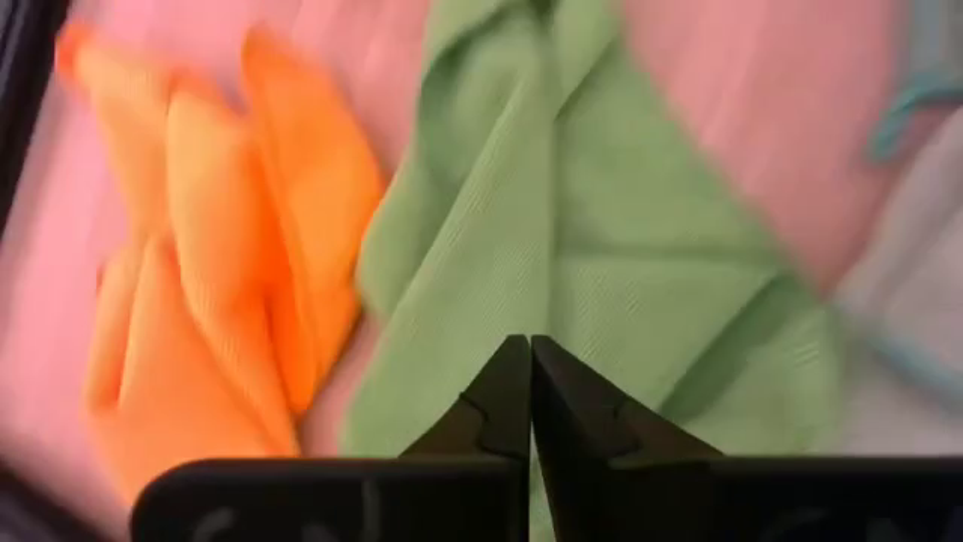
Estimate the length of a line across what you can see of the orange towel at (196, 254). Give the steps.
Real span ≈ 11.6 cm
Edges: (105, 263), (362, 240)
Span in pixels = sqrt((362 - 105)^2 + (263 - 240)^2) = 258 px
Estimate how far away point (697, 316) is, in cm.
17.0
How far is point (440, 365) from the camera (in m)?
0.194
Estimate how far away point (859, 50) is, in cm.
17.8
